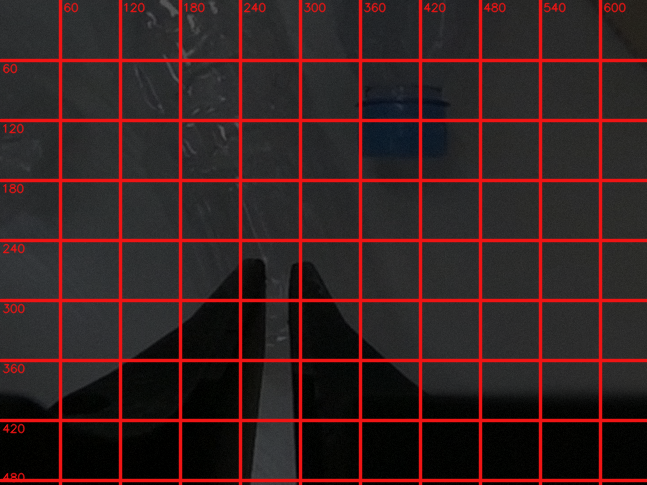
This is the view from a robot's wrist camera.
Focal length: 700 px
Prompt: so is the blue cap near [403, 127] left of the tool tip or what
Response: no

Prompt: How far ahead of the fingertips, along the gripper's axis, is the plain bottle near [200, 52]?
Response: 12.0 centimeters

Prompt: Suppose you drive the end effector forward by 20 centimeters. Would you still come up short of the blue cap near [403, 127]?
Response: no

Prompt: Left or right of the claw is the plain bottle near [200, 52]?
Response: left

